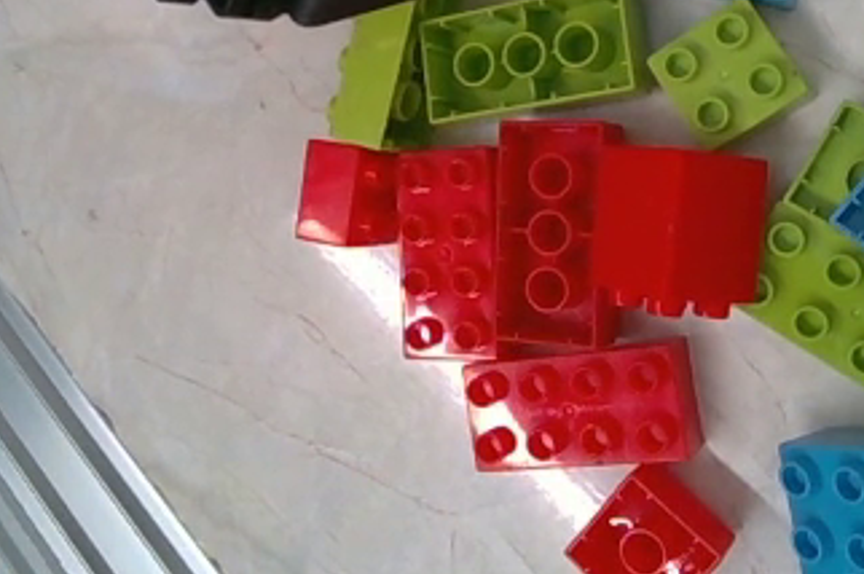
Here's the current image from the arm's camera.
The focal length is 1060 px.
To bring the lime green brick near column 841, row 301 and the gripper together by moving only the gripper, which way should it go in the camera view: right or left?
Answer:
right
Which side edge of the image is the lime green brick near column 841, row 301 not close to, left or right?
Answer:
left
